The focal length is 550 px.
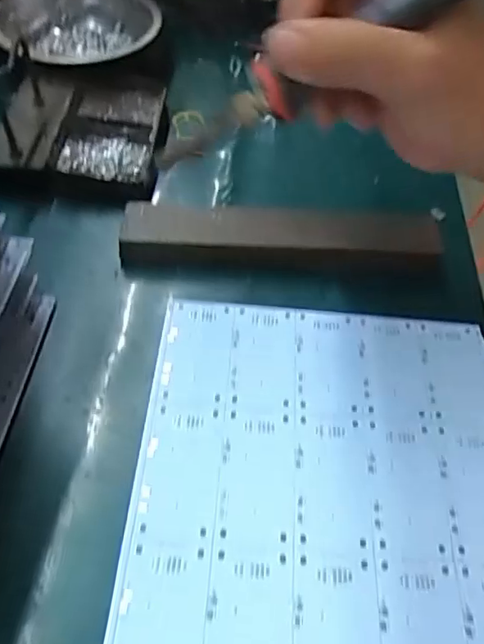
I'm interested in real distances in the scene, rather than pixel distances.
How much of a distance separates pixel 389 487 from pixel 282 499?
46 mm

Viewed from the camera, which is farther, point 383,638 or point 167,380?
point 167,380

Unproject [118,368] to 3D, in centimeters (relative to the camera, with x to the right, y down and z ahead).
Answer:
(-6.4, 2.4, 29.0)

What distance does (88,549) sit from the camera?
0.24 metres

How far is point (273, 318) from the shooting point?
289mm

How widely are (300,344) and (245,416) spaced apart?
0.05m

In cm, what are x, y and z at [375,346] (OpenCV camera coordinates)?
(6.8, 1.2, 28.2)

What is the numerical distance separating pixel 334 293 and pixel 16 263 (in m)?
0.18

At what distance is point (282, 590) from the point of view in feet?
0.70

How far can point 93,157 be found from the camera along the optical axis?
1.214ft

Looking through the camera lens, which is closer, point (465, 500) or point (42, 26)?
point (465, 500)

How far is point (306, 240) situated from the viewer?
1.070 feet

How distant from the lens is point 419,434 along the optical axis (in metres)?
0.25

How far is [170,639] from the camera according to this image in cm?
20.2

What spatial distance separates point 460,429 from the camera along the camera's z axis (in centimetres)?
25.4

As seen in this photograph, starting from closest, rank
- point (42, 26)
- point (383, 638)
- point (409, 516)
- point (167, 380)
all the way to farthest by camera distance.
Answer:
1. point (383, 638)
2. point (409, 516)
3. point (167, 380)
4. point (42, 26)

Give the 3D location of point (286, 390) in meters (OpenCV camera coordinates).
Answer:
(0.021, 0.033, 0.264)

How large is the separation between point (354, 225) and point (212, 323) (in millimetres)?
118

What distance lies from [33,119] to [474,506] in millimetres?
344

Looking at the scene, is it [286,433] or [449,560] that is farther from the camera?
[286,433]

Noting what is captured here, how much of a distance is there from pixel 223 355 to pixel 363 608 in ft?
0.40

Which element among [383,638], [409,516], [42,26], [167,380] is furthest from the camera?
[42,26]

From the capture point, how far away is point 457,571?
0.717 feet
